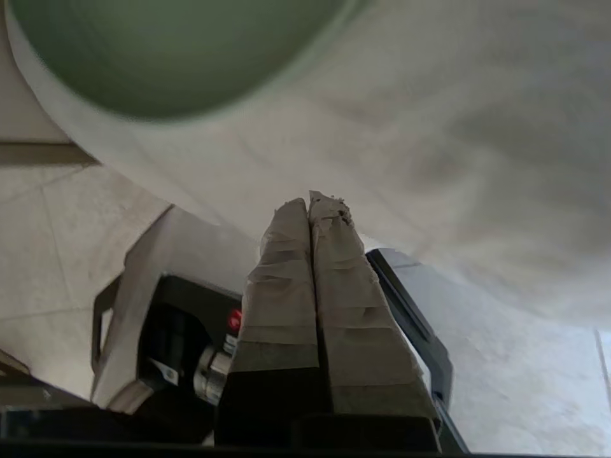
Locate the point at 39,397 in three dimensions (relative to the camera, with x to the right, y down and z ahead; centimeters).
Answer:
(-27.1, 17.2, 39.3)

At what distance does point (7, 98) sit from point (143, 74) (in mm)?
116

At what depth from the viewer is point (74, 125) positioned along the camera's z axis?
246mm

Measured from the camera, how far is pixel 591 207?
0.458ft

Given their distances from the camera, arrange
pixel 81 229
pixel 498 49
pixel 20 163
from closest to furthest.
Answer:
pixel 498 49 → pixel 20 163 → pixel 81 229

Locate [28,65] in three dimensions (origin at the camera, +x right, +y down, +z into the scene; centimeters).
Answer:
(-16.4, -9.7, 22.8)

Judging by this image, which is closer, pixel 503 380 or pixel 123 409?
pixel 123 409

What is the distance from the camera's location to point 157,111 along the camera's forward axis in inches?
6.87

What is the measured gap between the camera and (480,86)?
0.452 ft

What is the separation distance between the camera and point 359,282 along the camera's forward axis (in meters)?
0.101

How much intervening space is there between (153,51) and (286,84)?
0.072 m

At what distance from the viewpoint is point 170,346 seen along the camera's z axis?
0.600 meters

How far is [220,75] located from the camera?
171 millimetres

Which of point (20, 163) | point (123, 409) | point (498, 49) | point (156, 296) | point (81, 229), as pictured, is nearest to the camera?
point (498, 49)

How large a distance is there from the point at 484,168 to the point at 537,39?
0.144 feet

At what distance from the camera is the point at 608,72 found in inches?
4.69

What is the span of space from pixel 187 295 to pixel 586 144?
48.1cm

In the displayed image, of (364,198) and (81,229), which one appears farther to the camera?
(81,229)

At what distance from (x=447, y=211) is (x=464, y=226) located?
0.034 feet

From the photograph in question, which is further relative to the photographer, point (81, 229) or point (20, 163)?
point (81, 229)

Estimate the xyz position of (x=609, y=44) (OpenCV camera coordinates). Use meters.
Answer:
(0.082, -0.050, 0.117)

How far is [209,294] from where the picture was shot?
511 mm
